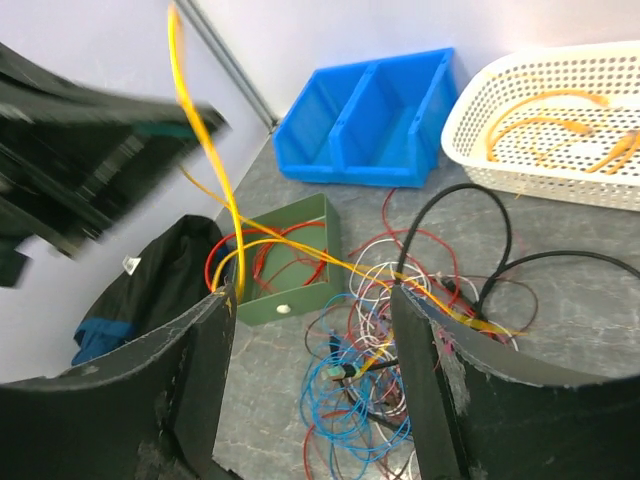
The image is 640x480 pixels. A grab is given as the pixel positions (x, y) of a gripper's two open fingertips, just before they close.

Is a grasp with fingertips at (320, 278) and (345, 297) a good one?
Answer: Yes

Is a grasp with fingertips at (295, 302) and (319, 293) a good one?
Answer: No

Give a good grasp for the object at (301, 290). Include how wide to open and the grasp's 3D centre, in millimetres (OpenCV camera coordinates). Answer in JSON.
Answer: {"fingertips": [[324, 264], [348, 278]], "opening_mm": 55, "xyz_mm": [29, 48, 620]}

